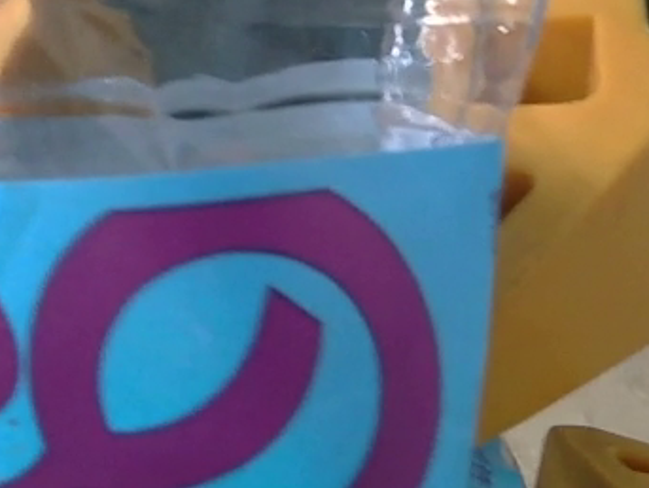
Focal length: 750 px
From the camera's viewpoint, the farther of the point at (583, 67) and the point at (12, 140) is the point at (583, 67).
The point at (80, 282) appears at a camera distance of 0.045 m.
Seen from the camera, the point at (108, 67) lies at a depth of 0.051 m.
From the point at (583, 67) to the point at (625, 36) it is 0.005 m.
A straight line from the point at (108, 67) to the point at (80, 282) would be 0.016 m long.
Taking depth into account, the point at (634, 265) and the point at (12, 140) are 0.056 m apart.
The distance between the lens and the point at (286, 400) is 0.050 m.
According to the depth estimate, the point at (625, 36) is 0.068 m from the camera.
